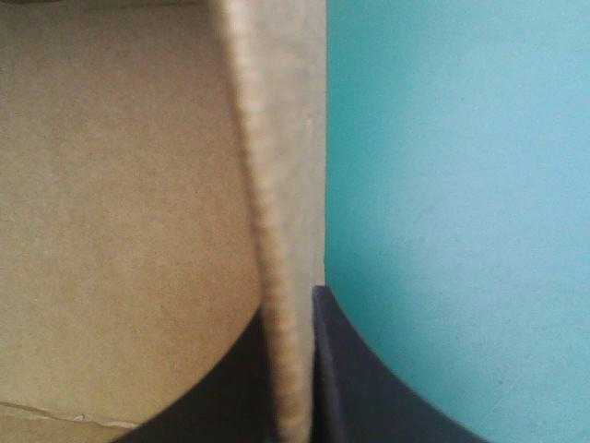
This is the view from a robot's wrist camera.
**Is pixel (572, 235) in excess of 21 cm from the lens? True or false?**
True

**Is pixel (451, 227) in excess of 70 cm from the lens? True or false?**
False

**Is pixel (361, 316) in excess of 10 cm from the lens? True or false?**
True

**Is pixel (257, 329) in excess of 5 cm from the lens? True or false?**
True

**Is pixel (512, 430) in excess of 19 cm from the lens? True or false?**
True

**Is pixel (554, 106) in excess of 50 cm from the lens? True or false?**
False

